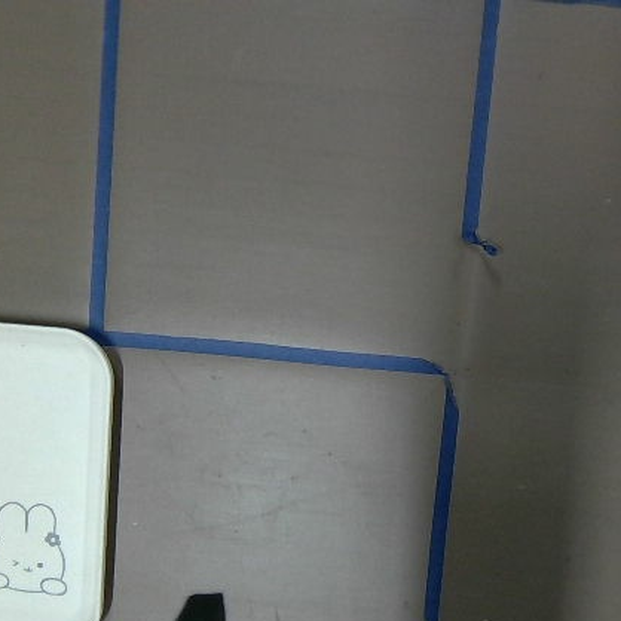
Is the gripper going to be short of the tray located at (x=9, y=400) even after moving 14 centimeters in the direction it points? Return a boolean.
True
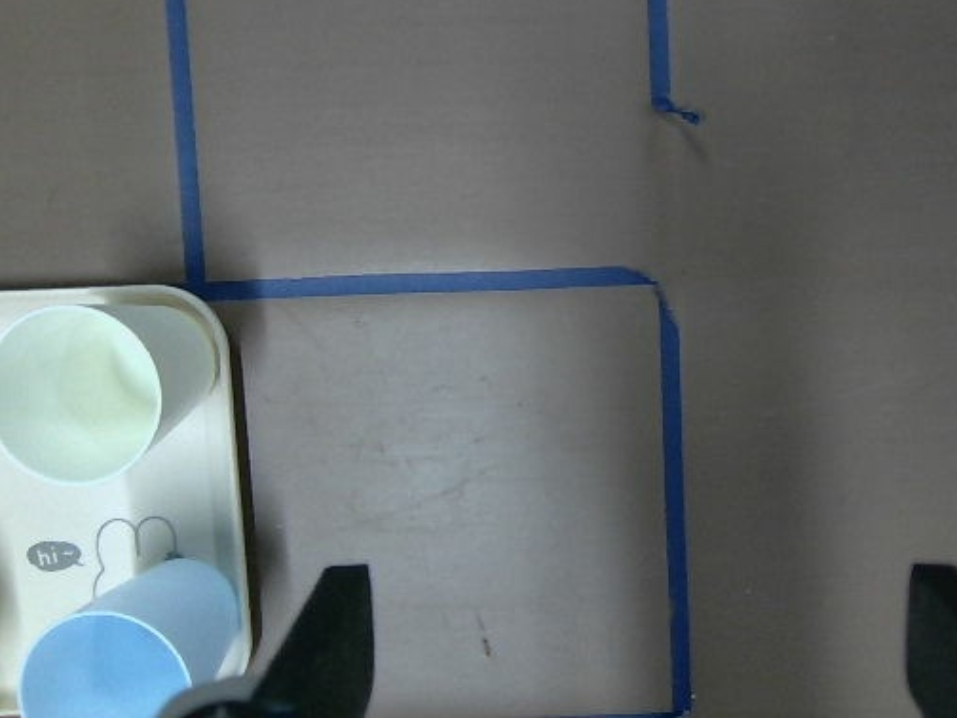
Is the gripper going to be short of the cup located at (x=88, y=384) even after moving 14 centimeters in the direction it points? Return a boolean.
True
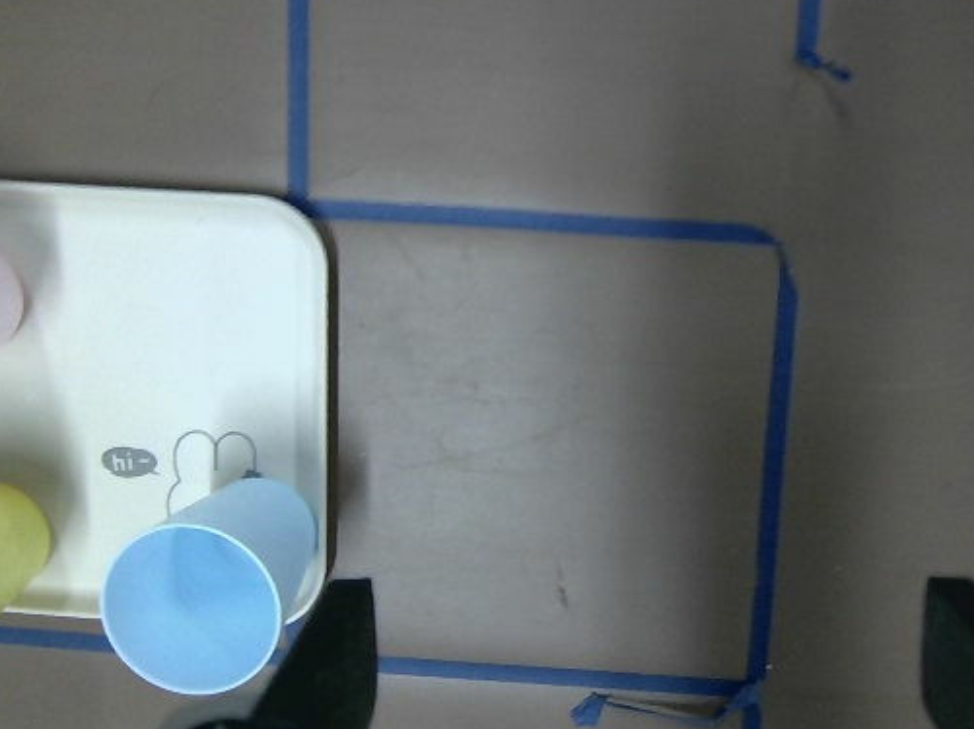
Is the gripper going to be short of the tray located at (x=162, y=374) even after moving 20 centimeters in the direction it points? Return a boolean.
True
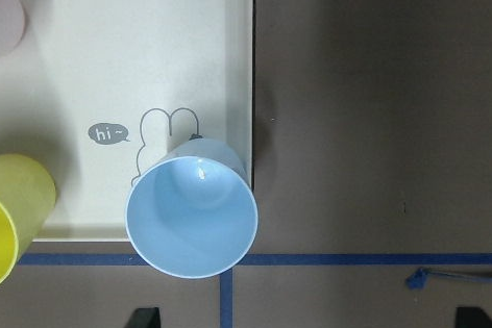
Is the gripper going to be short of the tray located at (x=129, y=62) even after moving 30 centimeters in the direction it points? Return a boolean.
False
